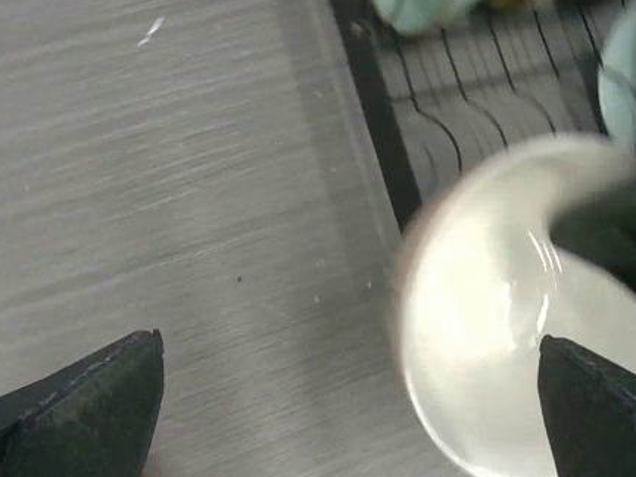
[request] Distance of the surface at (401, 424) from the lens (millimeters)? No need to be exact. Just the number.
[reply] 378
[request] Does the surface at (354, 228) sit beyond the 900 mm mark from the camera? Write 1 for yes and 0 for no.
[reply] 0
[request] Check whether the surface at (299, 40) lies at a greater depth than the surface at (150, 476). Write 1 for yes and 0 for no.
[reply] 1
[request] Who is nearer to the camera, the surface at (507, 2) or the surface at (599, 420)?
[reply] surface at (599, 420)
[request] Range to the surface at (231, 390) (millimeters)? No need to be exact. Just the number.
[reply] 371
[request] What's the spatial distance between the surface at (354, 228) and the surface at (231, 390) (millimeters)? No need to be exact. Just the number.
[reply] 125
